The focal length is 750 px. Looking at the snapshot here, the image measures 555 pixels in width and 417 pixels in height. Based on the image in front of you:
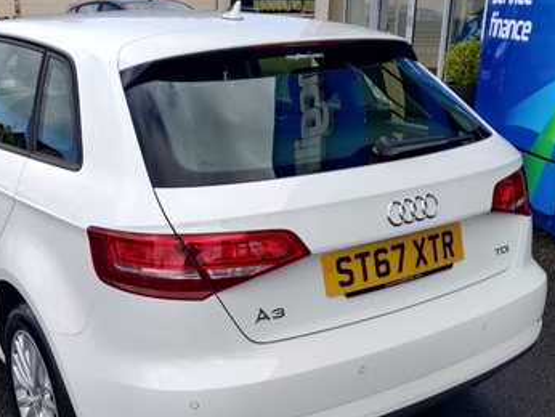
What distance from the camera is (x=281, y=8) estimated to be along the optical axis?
33.8 m

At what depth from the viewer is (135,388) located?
6.87 ft

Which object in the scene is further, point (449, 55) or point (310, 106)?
point (449, 55)

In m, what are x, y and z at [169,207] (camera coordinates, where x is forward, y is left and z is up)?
(2.08, 0.30, 0.00)

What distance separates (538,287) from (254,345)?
4.00ft

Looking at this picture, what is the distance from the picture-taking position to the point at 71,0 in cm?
2594

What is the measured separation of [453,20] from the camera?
8.50 metres

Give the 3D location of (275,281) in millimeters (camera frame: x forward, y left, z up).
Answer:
(2161, 8, -209)

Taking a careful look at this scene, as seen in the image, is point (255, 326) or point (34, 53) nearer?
point (255, 326)

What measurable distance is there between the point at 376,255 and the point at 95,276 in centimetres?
85

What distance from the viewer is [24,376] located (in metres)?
2.72

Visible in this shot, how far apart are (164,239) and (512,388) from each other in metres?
2.18

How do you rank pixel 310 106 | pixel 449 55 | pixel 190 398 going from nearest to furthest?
pixel 190 398 → pixel 310 106 → pixel 449 55

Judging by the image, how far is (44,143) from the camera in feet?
8.53

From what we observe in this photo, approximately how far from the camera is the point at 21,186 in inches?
101

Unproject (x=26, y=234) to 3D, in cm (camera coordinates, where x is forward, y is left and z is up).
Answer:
(250, 85, -9)

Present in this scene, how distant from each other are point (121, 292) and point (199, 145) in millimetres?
497

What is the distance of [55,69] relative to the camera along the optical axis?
2.69 meters

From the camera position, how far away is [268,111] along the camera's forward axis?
2429 mm

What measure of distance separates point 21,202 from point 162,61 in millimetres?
697

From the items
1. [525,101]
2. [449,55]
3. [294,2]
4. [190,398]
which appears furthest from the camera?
[294,2]

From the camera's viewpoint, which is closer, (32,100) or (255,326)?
(255,326)

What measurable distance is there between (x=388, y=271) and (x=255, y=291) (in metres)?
0.47
